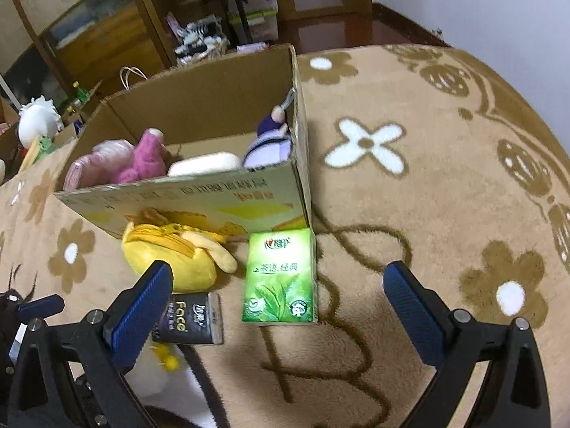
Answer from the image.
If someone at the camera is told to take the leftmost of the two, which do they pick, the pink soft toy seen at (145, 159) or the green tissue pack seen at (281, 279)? the pink soft toy
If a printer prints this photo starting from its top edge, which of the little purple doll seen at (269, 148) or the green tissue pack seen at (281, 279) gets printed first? the little purple doll
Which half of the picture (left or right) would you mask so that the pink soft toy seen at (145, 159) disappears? left
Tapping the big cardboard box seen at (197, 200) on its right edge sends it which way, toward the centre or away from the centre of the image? away from the centre
